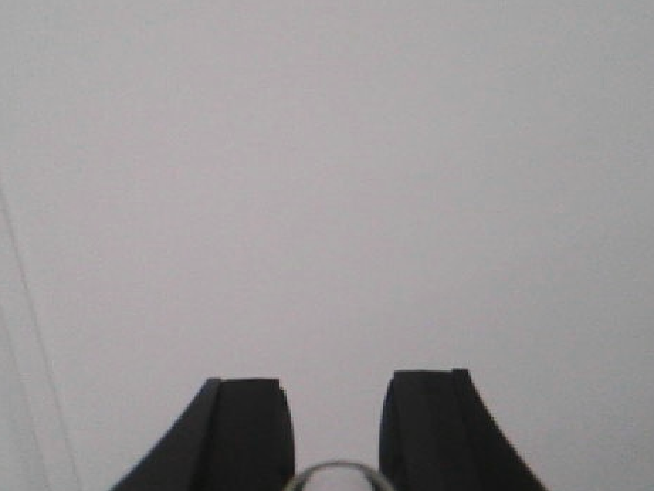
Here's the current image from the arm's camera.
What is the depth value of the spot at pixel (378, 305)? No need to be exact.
80 centimetres
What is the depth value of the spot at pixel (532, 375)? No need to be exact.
88 centimetres
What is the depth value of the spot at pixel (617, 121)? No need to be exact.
94 centimetres
